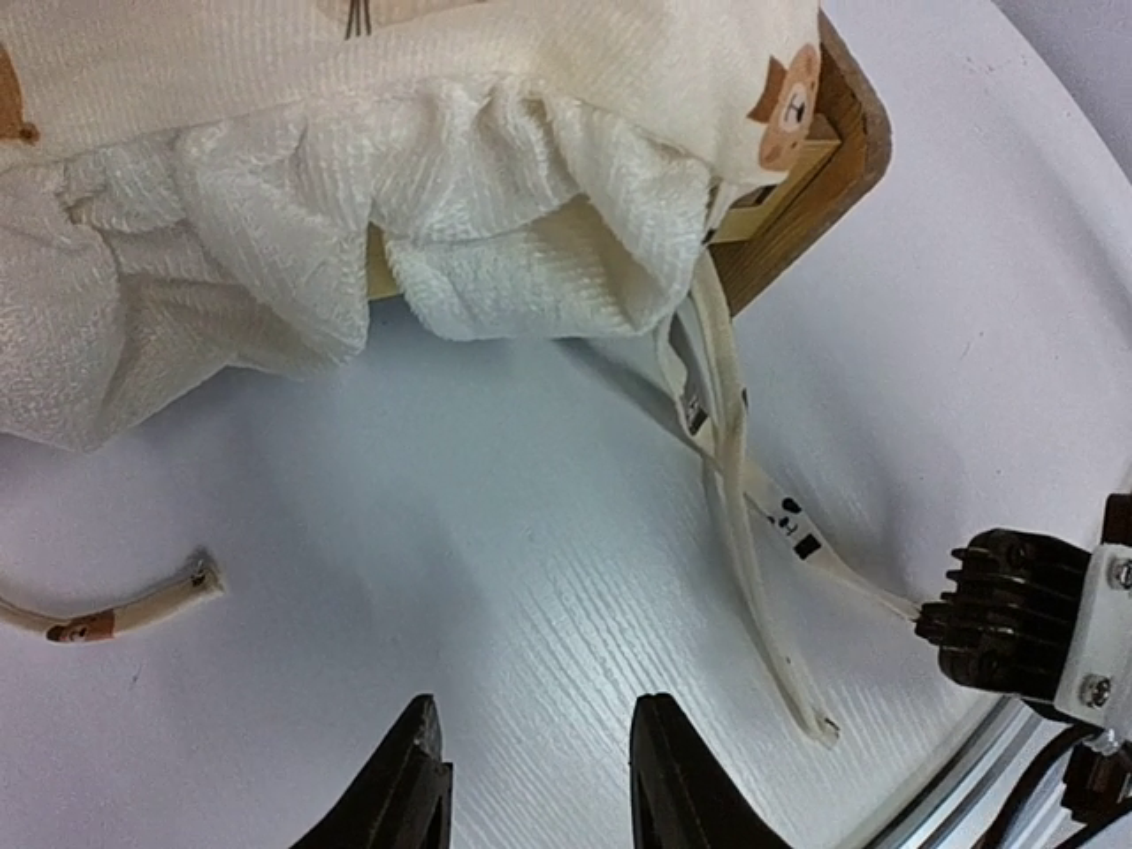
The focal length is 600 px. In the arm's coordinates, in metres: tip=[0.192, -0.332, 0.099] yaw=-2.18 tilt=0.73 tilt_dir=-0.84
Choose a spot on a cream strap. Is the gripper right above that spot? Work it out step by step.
Cream strap: pixel (99, 627)
Going straight down, the gripper lands at: (490, 654)
Gap right in the picture ≈ -0.136 m
Gap up in the picture ≈ -0.002 m
Picture right, in the arm's axes = (cos(yaw), sin(yaw)) = (cos(-2.18), sin(-2.18)) = (-0.572, -0.820)
Picture up, in the arm's axes = (-sin(yaw), cos(yaw)) = (0.820, -0.572)
Move = gap right * picture right + gap up * picture up = -0.136 * (-0.572, -0.820) + (-0.002) * (0.820, -0.572) = (0.076, 0.113) m
Goal = tip + move = (0.192, -0.332) + (0.076, 0.113) = (0.268, -0.219) m
Distance to move = sqrt(0.076^2 + 0.113^2) = 0.136 m
Lined up (within 0.02 m)? 0.136 >= 0.02, so no
